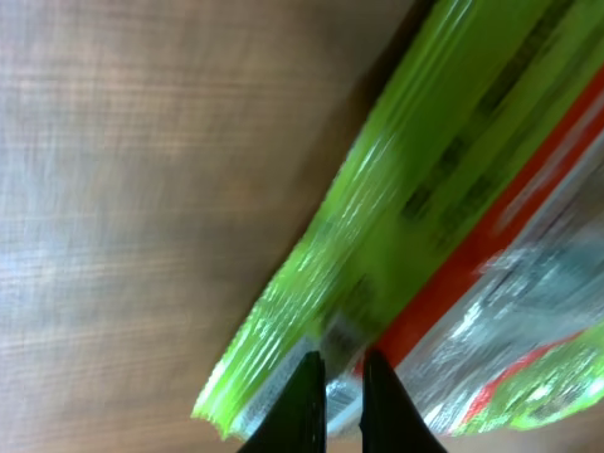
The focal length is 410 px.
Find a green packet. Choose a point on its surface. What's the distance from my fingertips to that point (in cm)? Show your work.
Where the fingertips would meet: pixel (343, 372), depth ~ 9.5 cm
Green packet: pixel (503, 61), depth ~ 7.3 cm
Ahead = object depth - fingertip depth = 7.3 - 9.5 = -2.2 cm
Right of the fingertips ~ 2.9 cm
Down from the fingertips ~ -6.4 cm
Distance = sqrt(ahead**2 + right**2 + down**2) = sqrt((-2.2)**2 + 2.9**2 + (-6.4)**2) = 7.4 cm
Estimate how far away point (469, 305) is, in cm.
10.2
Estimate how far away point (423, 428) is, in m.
0.062
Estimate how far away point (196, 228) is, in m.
0.089
